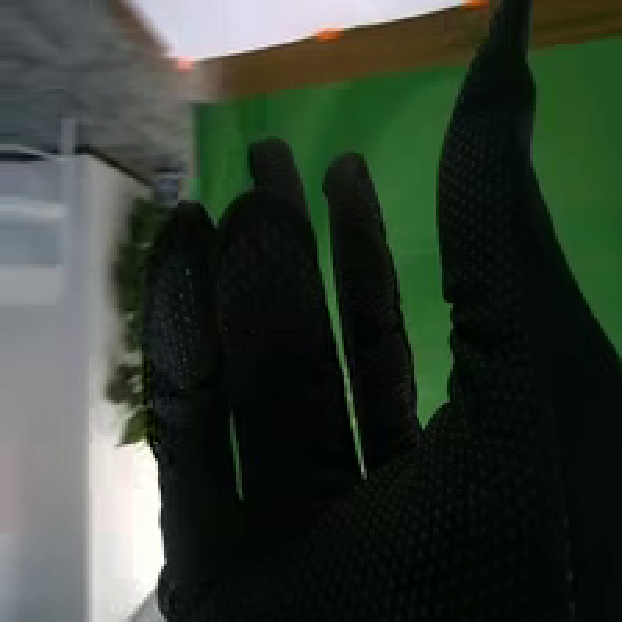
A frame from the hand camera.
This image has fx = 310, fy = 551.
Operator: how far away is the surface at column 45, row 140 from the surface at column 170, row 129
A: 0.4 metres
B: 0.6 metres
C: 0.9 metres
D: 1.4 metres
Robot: C
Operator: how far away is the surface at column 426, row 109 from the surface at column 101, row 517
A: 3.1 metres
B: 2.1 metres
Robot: A
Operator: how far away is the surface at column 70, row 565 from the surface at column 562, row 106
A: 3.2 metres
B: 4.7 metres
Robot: A
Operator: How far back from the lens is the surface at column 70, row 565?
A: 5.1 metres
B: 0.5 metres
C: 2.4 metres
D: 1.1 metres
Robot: C
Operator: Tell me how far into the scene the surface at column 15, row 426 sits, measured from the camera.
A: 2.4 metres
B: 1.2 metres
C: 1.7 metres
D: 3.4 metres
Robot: A
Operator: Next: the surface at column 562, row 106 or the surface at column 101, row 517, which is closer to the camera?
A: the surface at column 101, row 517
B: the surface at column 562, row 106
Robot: B
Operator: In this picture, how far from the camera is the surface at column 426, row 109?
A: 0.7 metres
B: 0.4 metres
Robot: B
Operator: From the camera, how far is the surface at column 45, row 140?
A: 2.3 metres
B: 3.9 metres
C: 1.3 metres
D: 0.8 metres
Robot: A
